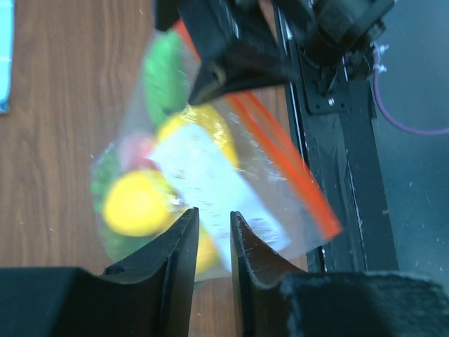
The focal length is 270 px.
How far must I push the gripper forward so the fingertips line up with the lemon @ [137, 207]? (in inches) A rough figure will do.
3
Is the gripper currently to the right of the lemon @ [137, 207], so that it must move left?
Yes.
